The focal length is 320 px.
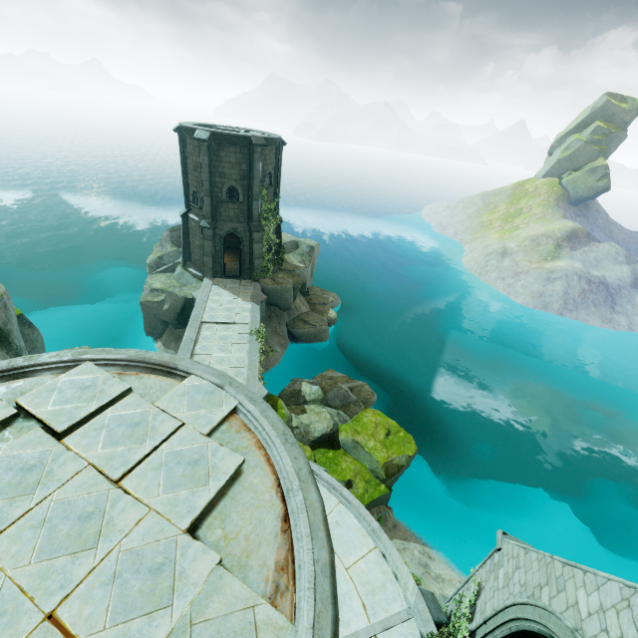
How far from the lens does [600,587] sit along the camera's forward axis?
207 inches

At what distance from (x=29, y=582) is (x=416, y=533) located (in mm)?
17054

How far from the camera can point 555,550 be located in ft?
52.9

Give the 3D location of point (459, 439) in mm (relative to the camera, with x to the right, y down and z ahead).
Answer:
(12349, 10591, 28125)

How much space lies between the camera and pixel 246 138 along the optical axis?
792 inches

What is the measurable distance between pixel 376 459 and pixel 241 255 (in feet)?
55.6

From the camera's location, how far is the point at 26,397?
4.02 meters

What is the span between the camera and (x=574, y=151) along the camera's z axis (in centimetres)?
5556

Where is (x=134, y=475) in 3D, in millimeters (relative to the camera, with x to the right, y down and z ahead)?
(-1961, 1654, 3383)

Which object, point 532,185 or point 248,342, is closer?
point 248,342

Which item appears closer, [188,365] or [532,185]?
[188,365]

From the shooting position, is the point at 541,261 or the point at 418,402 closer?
the point at 418,402

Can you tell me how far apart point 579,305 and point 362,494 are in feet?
128

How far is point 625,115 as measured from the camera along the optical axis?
2078 inches

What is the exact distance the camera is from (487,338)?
1497 inches

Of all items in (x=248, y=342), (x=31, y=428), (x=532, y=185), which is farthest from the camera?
(x=532, y=185)

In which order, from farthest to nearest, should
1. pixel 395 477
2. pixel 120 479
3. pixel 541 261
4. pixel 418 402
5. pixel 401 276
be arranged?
1. pixel 401 276
2. pixel 541 261
3. pixel 418 402
4. pixel 395 477
5. pixel 120 479

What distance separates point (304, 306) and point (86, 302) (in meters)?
24.4

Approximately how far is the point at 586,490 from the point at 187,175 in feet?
122

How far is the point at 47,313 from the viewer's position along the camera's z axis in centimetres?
2852

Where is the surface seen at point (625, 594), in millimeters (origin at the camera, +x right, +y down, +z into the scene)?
(4594, 4131, 4781)

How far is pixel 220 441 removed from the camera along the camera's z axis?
3.95 meters

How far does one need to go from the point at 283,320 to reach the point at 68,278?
30.8 meters
